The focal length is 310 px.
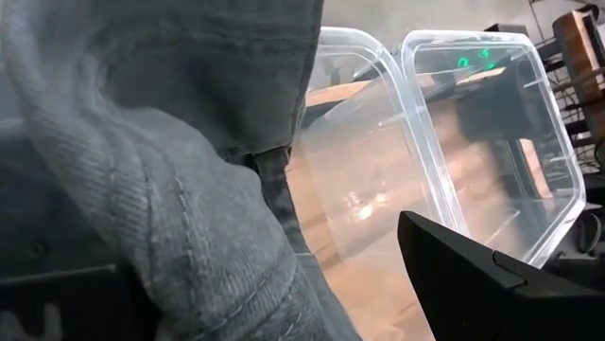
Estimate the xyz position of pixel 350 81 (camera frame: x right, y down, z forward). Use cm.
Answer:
(3.0, -6.0, 20.2)

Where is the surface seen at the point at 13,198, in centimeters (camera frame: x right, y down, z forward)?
(-15.0, 1.3, 15.6)

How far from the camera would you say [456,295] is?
7.5cm

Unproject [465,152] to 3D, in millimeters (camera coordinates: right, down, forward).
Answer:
(256, -34, 486)

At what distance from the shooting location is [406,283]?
367 mm

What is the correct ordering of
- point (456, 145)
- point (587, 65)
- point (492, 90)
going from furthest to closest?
point (587, 65)
point (456, 145)
point (492, 90)

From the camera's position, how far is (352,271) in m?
0.325

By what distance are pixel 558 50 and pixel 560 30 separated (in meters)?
0.084

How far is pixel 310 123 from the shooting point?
0.318 meters

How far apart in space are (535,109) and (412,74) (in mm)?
257

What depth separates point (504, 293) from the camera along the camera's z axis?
0.060 m

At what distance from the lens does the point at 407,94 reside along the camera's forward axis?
0.185 m

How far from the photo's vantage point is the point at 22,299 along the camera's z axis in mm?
39

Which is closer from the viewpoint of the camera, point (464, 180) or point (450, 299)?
point (450, 299)

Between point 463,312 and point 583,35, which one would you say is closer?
point 463,312

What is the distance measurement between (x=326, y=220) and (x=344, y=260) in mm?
47

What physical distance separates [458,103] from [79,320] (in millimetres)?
497

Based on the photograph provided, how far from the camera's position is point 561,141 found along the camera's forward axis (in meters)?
0.339

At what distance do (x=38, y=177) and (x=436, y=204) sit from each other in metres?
0.221

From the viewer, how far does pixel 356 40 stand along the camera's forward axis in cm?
17.1

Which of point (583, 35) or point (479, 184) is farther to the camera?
point (583, 35)

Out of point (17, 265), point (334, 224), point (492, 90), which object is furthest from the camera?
point (492, 90)

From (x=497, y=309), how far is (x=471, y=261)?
0.011 metres
